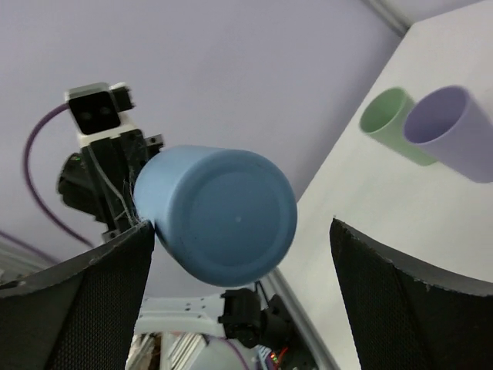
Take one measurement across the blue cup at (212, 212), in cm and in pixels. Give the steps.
Physical size ≈ 5.9 cm
Opposite edges: (167, 250), (273, 164)
Size in pixels = √((273 − 167)² + (250 − 164)²) = 136 px
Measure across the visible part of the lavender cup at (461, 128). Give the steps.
Physical size ≈ 7.9 cm
Opposite edges: (441, 162), (477, 103)
Size in pixels = √((477 − 441)² + (162 − 103)²) = 69 px
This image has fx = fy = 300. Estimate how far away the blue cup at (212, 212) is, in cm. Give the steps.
Distance from the camera = focal length × physical size ÷ size in pixels = 300 × 5.9 ÷ 136 = 13.0 cm
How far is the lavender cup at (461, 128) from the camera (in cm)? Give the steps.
Distance from the camera = focal length × physical size ÷ size in pixels = 300 × 7.9 ÷ 69 = 34.3 cm
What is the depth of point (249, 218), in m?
0.131
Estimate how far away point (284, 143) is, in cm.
82.7
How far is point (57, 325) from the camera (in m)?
0.073
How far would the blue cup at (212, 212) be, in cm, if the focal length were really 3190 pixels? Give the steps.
Distance from the camera = focal length × physical size ÷ size in pixels = 3190 × 5.9 ÷ 136 = 138.4 cm
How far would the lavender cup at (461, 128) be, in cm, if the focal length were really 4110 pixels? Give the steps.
Distance from the camera = focal length × physical size ÷ size in pixels = 4110 × 7.9 ÷ 69 = 470.6 cm
